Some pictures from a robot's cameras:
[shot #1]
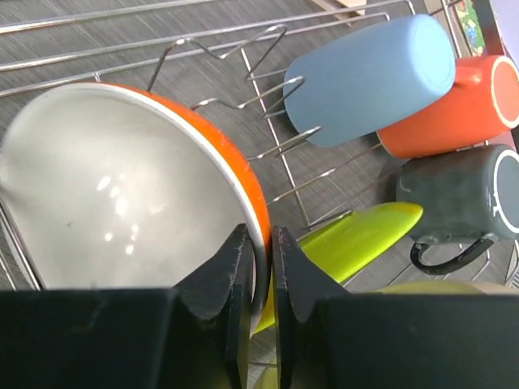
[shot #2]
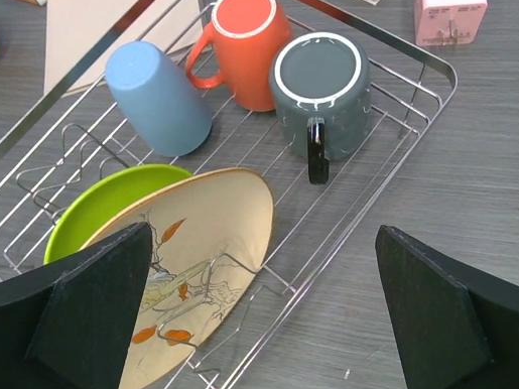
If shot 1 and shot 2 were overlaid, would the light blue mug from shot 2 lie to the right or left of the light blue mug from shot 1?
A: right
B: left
B

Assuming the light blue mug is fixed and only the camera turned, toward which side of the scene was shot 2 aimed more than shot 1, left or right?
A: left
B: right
B

